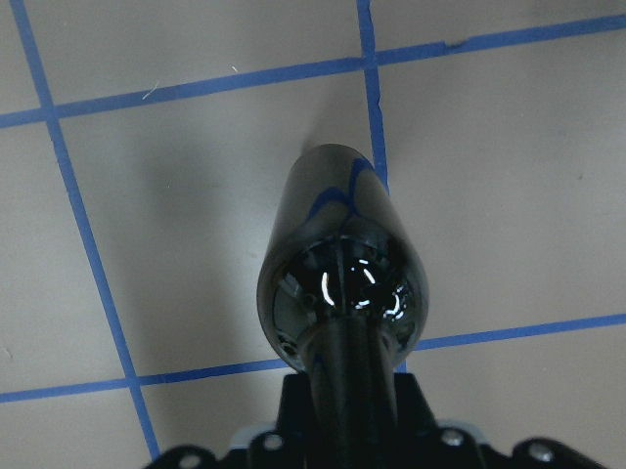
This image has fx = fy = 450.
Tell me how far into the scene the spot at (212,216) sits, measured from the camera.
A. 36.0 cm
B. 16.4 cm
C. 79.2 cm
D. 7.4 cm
A. 36.0 cm
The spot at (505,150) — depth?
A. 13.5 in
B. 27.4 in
A. 13.5 in
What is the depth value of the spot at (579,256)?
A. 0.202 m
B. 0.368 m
B. 0.368 m
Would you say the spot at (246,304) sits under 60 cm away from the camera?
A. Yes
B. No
A. Yes
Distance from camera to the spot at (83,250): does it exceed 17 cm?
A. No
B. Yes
B. Yes
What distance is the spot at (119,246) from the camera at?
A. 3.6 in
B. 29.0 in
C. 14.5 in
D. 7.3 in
C. 14.5 in
